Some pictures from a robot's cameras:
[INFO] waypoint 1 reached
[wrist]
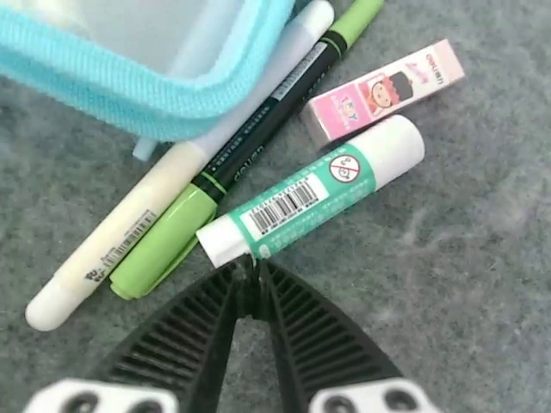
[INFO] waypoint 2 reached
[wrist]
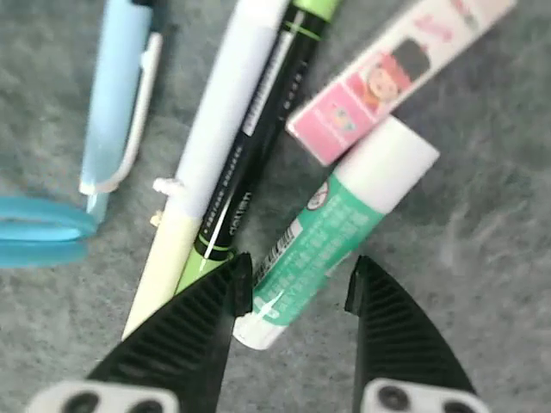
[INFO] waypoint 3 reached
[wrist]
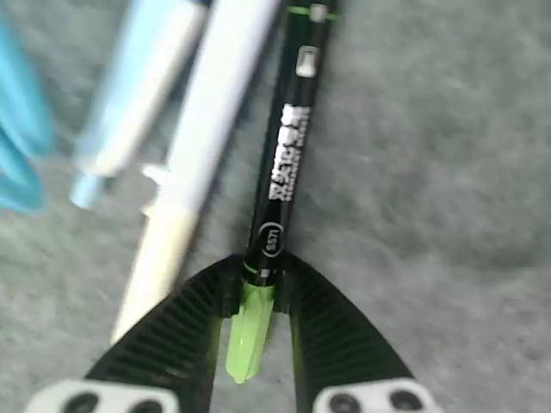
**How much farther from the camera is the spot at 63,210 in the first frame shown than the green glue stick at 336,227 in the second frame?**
0.8 in.

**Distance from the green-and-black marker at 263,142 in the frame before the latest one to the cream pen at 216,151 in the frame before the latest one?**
0.5 in.

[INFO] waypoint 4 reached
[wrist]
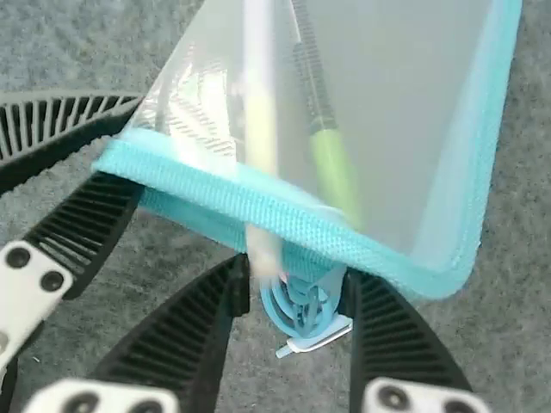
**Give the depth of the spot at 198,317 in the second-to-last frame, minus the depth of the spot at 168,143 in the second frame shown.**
-0.8 in.

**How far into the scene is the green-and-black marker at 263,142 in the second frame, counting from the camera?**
4.3 in.

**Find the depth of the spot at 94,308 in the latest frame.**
9.6 in.

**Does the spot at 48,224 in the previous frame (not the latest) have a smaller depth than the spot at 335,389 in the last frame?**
Yes.

